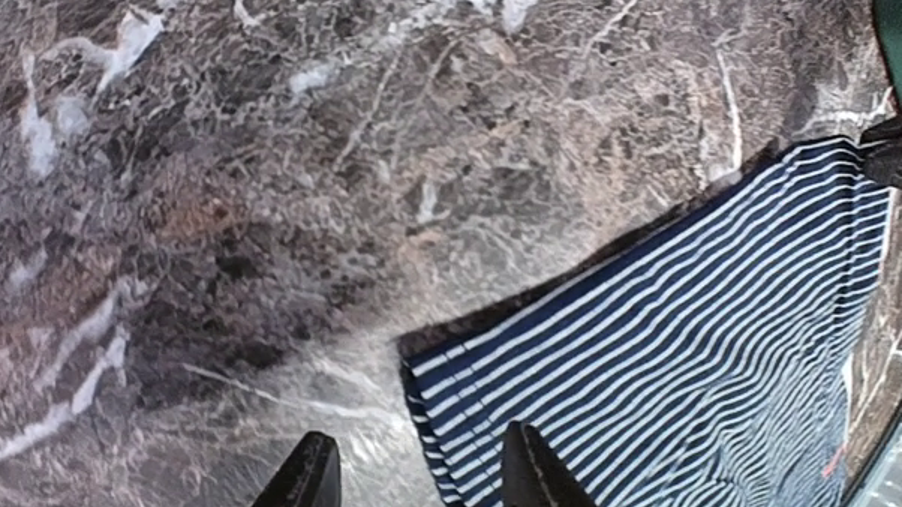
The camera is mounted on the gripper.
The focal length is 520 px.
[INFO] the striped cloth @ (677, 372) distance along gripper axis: 57 millimetres.
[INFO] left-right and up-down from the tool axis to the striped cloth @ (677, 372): 95 millimetres right, then 43 millimetres down.
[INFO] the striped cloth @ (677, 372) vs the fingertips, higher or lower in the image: Higher.
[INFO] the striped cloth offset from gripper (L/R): 95 millimetres right.
